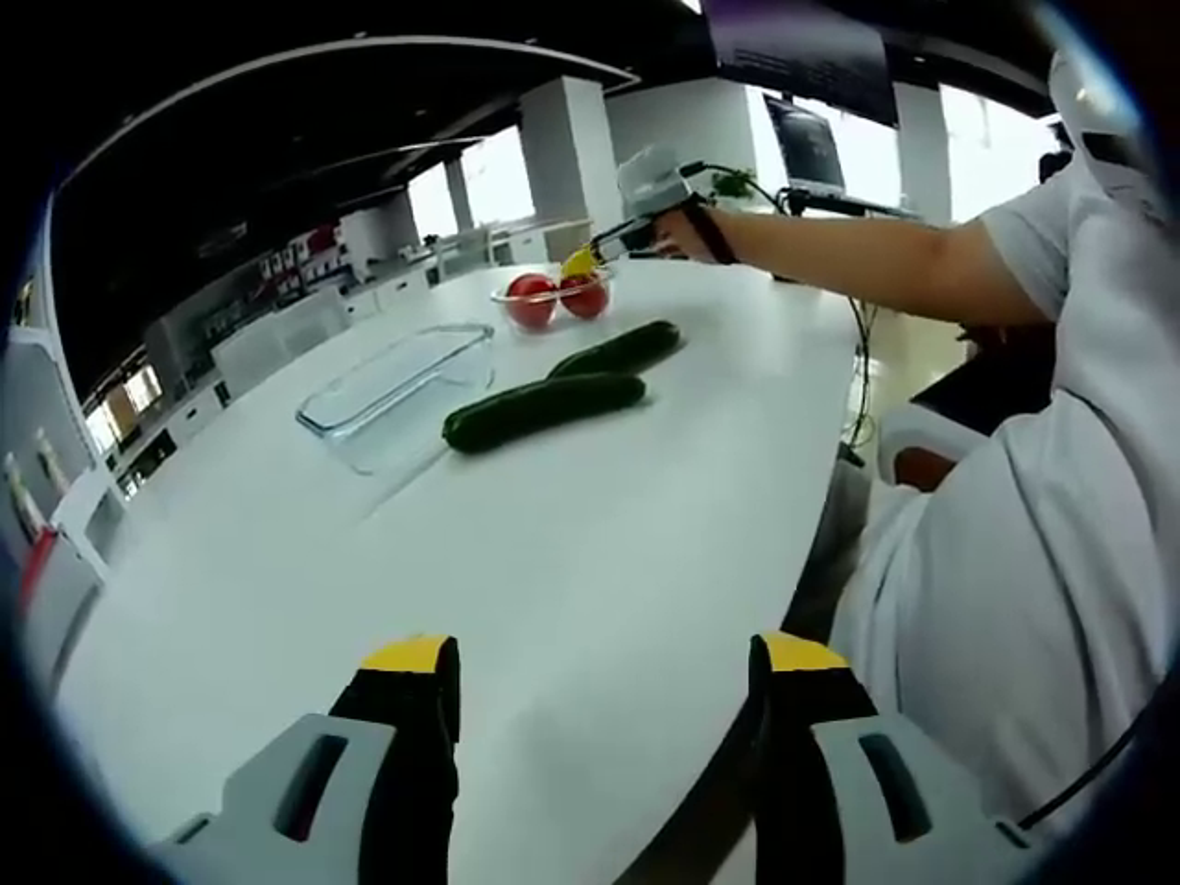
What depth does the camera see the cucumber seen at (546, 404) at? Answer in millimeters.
About 289 mm.
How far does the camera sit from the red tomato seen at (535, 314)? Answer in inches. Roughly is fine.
About 18 in.
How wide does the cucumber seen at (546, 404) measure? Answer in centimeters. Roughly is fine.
About 4 cm.
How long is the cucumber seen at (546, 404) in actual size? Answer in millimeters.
About 153 mm.
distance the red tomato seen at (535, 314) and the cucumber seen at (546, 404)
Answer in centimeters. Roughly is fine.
About 23 cm.
